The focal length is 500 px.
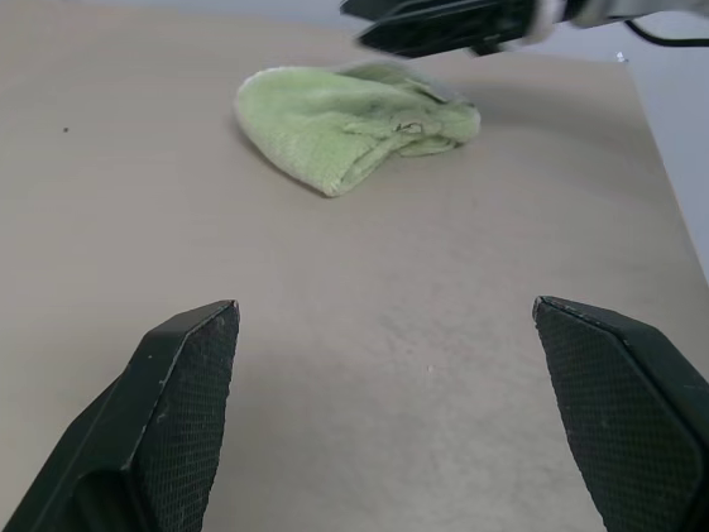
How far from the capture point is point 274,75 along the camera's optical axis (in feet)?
1.241

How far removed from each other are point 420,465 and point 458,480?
16 millimetres

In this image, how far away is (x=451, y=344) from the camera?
0.250 meters

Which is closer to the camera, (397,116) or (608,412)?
(608,412)

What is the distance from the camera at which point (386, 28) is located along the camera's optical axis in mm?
305

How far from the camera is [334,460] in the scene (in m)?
0.201

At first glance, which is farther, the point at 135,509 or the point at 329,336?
the point at 329,336

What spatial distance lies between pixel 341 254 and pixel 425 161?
5.21 inches

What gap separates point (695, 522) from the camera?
0.060 m

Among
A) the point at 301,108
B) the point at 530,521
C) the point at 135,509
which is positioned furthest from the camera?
the point at 301,108

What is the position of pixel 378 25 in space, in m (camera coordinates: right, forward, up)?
(0.015, 0.307, 0.147)

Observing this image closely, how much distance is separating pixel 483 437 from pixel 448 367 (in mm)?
38

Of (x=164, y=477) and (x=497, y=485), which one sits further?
(x=497, y=485)

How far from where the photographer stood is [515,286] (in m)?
0.283

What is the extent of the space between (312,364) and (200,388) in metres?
0.156

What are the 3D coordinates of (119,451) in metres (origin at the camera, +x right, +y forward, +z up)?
(-0.028, 0.057, -0.022)

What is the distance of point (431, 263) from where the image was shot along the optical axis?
293mm

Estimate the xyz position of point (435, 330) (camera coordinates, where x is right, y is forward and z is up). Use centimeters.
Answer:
(4.1, 25.6, -3.3)

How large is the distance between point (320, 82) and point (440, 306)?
0.685 ft

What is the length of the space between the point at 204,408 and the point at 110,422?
0.064 feet

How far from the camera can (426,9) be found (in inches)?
11.33

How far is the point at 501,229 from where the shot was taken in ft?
1.059

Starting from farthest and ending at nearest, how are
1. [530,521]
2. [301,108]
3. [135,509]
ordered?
[301,108]
[530,521]
[135,509]
